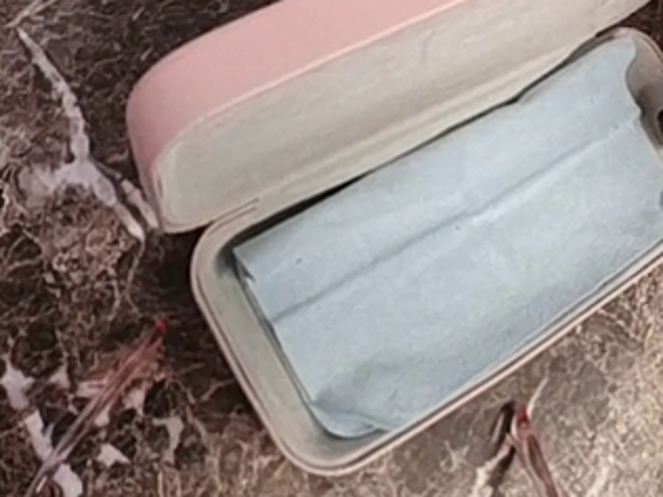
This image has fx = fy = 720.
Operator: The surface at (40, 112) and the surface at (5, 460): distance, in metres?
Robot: About 0.092 metres apart.
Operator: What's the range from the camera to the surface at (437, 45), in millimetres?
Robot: About 136 millimetres.
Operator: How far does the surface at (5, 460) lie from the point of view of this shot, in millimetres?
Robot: Close to 165 millimetres.
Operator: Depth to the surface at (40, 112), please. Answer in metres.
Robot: 0.182 metres, roughly.
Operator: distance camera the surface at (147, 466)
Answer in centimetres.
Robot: Its depth is about 17.3 centimetres.
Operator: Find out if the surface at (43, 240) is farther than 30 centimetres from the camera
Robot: No
